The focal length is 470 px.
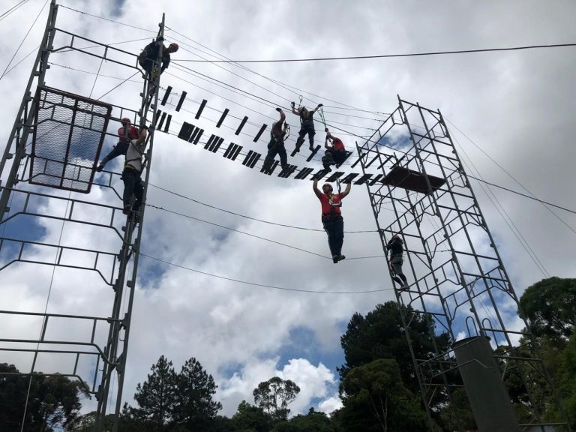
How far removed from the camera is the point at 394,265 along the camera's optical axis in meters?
11.4

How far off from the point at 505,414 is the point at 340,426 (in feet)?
72.8

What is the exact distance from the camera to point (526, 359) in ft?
26.8

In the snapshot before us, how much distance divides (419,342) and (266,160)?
77.7 feet

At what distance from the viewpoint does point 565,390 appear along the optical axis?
1614 cm

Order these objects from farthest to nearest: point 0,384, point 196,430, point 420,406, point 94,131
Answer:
point 196,430, point 0,384, point 420,406, point 94,131

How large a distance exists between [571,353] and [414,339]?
16.1 meters

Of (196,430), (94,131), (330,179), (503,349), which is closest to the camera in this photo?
(94,131)

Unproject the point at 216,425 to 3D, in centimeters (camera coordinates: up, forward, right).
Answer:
(-1797, 4038, -614)

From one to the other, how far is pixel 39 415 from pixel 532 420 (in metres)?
31.3

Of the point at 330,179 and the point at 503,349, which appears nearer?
the point at 503,349

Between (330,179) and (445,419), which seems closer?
(330,179)

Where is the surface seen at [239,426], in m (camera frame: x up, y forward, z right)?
(-20.55, 46.00, -4.73)

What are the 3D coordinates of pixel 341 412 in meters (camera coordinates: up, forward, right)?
(-10.18, 24.44, 2.78)

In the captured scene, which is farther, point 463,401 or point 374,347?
point 374,347

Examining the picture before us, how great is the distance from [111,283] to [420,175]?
27.5 feet

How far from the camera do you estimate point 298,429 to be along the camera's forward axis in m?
39.3

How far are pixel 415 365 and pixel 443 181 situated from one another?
14.5ft

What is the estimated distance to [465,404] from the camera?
25.7m

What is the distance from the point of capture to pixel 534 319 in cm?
3112

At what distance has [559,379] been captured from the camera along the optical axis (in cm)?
2025

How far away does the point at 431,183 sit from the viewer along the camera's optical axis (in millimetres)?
11695

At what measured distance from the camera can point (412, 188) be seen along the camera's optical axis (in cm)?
1202
